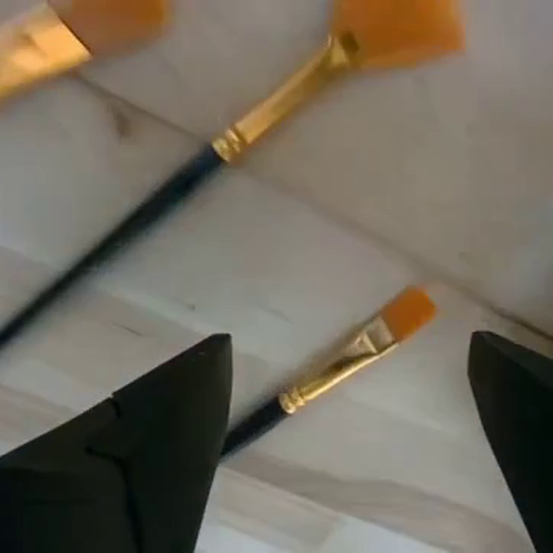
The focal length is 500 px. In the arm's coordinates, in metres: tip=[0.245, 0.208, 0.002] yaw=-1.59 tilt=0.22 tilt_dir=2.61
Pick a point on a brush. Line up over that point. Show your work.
Brush: at (349, 361)
Where the gripper would land: (365, 325)
Gap right in the picture ≈ -0.003 m
Gap up in the picture ≈ -0.011 m
Picture right, in the arm's axes = (cos(yaw), sin(yaw)) = (cos(-1.59), sin(-1.59)) = (-0.019, -1.000)
Picture up, in the arm's axes = (-sin(yaw), cos(yaw)) = (1.000, -0.019)
Move = gap right × picture right + gap up × picture up = -0.003 × (-0.019, -1.000) + (-0.011) × (1.000, -0.019) = (-0.011, 0.003) m
Target = tip + move = (0.245, 0.208) + (-0.011, 0.003) = (0.234, 0.211) m
Length of the move = √((-0.011)² + 0.003²) = 0.011 m
Lined up to begin with (within 0.02 m)? 0.011 < 0.02, so yes
